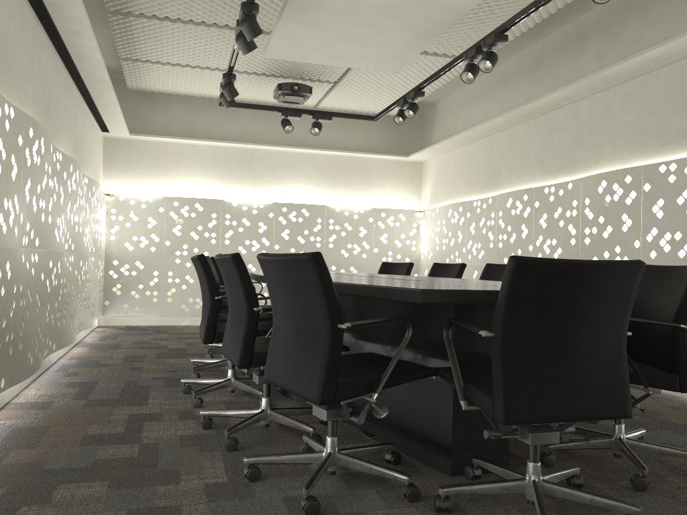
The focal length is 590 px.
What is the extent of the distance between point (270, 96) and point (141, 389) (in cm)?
389

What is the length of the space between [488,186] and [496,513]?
4.44 meters

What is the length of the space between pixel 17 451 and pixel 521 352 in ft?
6.04

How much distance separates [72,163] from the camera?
4095 millimetres

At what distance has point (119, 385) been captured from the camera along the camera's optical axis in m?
3.39

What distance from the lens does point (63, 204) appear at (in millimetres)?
3889

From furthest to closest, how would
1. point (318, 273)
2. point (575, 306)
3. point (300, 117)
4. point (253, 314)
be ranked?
point (300, 117) → point (253, 314) → point (318, 273) → point (575, 306)

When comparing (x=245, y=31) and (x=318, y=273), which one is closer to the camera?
(x=318, y=273)

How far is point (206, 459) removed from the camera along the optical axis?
216 centimetres

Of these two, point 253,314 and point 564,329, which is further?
point 253,314

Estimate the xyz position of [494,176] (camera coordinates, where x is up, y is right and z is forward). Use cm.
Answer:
(78, 145, 571)

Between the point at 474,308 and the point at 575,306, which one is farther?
the point at 474,308

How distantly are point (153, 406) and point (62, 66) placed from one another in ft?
8.27

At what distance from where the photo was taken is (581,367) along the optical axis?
1.62 meters

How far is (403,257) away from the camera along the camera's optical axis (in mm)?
7197

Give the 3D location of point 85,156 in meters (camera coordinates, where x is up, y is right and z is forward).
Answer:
(0.88, -2.24, 5.17)

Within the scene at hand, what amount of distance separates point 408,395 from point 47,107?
9.37ft

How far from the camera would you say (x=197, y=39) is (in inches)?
188

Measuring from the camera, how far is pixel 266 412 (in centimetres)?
250

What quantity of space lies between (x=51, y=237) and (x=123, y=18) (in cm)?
188

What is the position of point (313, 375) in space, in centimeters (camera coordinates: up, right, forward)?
(-35, -9, 177)

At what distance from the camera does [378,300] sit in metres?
2.47

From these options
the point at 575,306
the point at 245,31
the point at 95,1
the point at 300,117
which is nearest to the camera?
the point at 575,306
